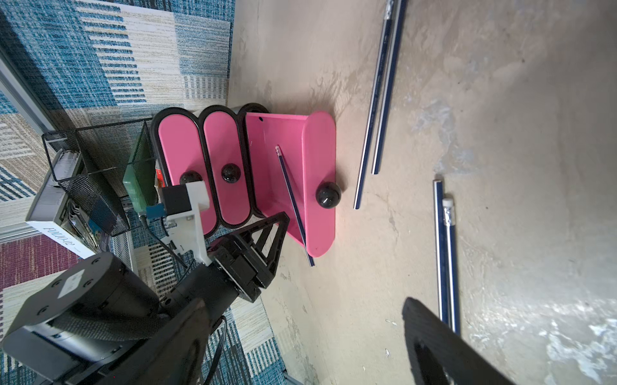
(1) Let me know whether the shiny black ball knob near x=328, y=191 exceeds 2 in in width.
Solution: no
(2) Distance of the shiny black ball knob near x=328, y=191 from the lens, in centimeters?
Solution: 25.4
